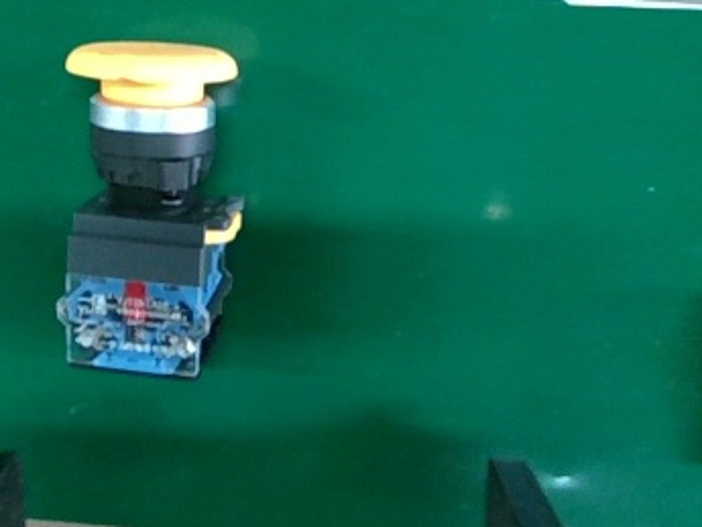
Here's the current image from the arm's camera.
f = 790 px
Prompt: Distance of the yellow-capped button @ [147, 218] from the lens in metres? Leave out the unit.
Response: 0.179

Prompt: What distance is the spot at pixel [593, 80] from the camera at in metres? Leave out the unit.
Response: 0.196

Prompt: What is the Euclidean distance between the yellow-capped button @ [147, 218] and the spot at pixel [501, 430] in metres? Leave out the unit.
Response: 0.108

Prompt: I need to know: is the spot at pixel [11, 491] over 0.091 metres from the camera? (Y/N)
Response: Y

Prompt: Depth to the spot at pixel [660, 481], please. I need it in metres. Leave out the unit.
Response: 0.217

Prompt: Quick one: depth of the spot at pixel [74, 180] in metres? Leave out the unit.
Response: 0.203

